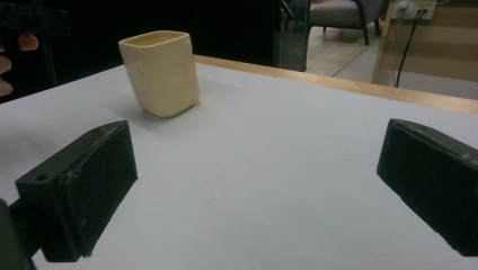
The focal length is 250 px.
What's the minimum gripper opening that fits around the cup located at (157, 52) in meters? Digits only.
0.100
